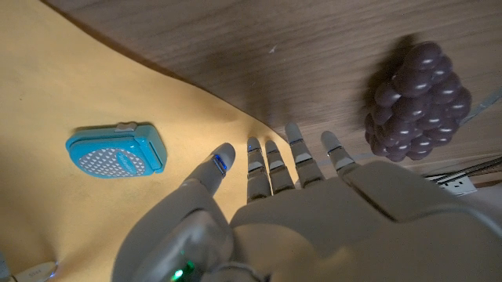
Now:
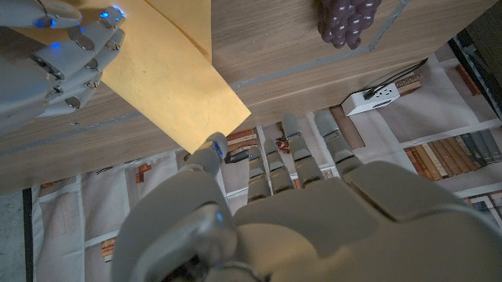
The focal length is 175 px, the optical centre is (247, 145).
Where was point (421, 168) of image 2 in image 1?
out of view
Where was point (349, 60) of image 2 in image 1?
hidden
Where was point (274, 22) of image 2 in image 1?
[310, 125]
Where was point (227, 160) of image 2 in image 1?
hidden
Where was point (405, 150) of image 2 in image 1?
out of view
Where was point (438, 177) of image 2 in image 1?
out of view
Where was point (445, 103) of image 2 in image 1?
out of view
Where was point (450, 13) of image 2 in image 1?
out of view
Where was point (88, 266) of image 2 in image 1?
out of view
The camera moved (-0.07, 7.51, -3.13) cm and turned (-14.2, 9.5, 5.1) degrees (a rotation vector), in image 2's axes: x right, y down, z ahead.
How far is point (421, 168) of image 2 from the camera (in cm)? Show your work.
Same point in image 1: out of view, so can't triangulate
Estimated depth ≈ 48.6 cm
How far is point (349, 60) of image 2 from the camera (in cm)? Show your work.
Same point in image 1: hidden, so can't triangulate
Estimated depth ≈ 36.3 cm
